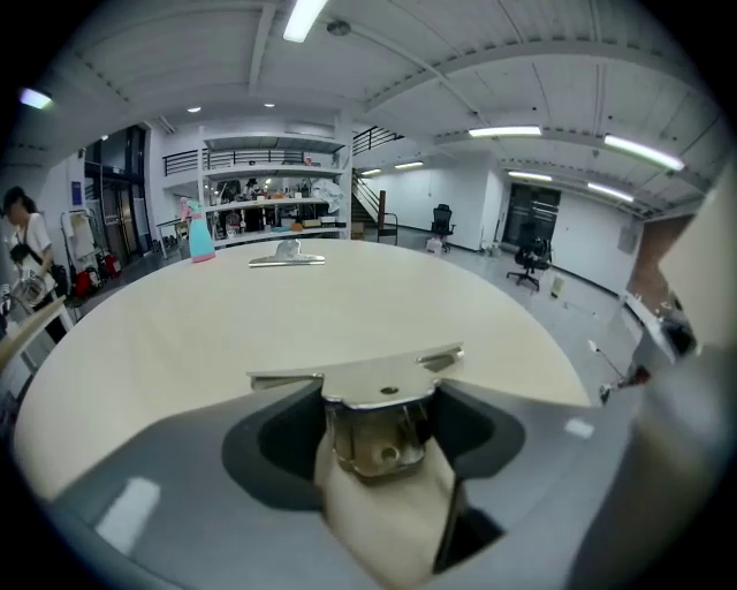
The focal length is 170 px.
The point at column 491, row 259 appears at a camera distance of 12.0 feet.
Comparing how far the point at column 525, row 256 and the point at column 466, row 207 are from the camera, the farther is the point at column 466, row 207.
Going straight from the point at column 222, row 314 to the point at column 491, row 259 covers 15.5 feet.
